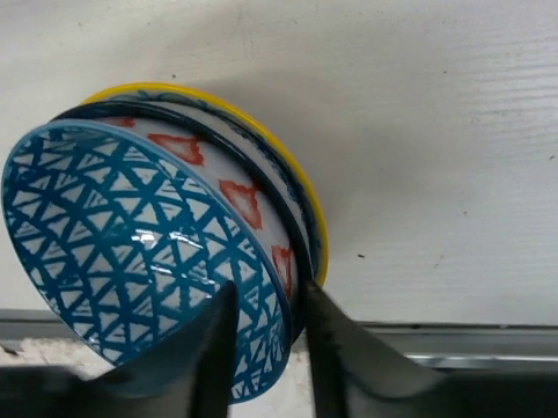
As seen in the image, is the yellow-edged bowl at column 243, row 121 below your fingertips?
No.
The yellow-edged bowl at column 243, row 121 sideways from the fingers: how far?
Left: 0.9 centimetres.
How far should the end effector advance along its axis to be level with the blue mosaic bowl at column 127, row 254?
3.7 centimetres.
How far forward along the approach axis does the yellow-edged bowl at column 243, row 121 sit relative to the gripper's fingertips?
3.9 centimetres.
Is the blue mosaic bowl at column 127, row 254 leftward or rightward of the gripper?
Left.
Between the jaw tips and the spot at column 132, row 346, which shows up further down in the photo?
The spot at column 132, row 346.
